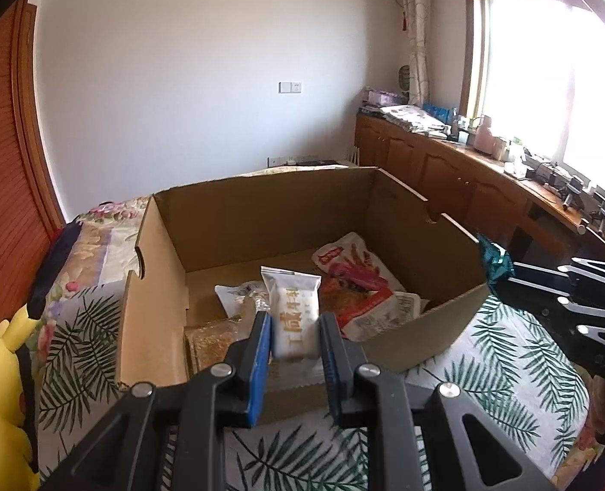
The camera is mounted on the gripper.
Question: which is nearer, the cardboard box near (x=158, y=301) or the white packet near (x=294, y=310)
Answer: Looks like the white packet.

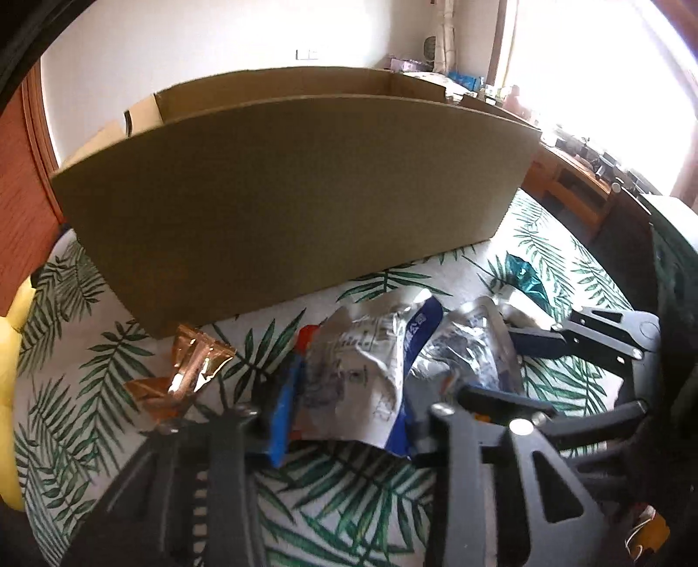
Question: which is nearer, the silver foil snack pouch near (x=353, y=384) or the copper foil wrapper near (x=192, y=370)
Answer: Looks like the silver foil snack pouch.

